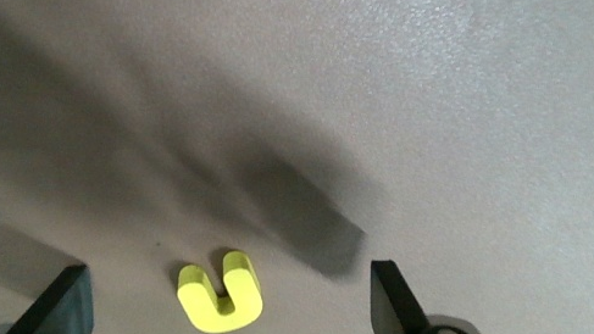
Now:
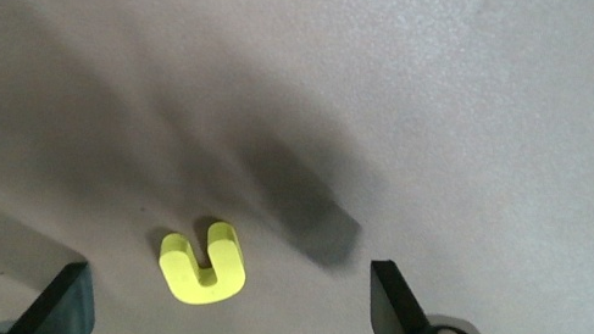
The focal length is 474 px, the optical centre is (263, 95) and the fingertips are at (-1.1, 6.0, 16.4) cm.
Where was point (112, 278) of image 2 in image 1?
[132, 310]
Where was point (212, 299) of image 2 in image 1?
[232, 327]
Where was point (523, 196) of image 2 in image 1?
[535, 205]
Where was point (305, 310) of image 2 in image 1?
[323, 329]
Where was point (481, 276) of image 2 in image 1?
[498, 285]
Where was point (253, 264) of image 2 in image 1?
[269, 288]
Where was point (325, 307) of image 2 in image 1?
[344, 327]
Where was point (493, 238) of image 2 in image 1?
[507, 247]
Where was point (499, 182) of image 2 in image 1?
[508, 193]
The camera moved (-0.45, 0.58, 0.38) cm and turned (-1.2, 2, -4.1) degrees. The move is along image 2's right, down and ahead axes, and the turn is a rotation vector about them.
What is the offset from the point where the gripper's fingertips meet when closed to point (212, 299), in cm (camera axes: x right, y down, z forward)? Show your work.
In image 1: (232, 327)
Lens distortion: small, but the shift is too small to rely on once the turn is undone
Depth ≈ 14.4 cm
Right of the camera = (x - centre x) · depth / focal length = (212 - 263) · 14.4 / 474 = -1.5 cm
Down from the camera = (y - centre y) · depth / focal length = (299 - 95) · 14.4 / 474 = 6.2 cm
Offset = (right, down, depth) - fingertips = (-1.5, 6.2, 14.4) - (-1.1, 6.0, 16.4) = (-0.4, 0.2, -2.0) cm
Between the fingers? yes
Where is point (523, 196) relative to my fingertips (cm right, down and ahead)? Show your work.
In image 1: (535, 205)
Lens distortion: small
Without the rotation = (535, 205) rotated by (1.2, -2, 4.1) degrees = (504, 211)
Parallax in x = 504 - 523 = -19 px
Pixels from centre = 504 - 263 = 241 px
Depth = (focal length · move right - pixels from centre · move ahead) / parallax = (474 · (-0.45) - 241 · 0.38) / (-19) = (-213.3 - 91.58) / (-19) = -304.88 / (-19) = 16.0 cm
Right of the camera = (x - centre x) · depth / focal length = (523 - 263) · 16.0 / 474 = 8.8 cm
Down from the camera = (y - centre y) · depth / focal length = (196 - 95) · 16.0 / 474 = 3.4 cm
Offset = (right, down, depth) - fingertips = (8.8, 3.4, 16.0) - (-1.1, 6.0, 16.4) = (9.9, -2.6, -0.4) cm
Between the fingers? no
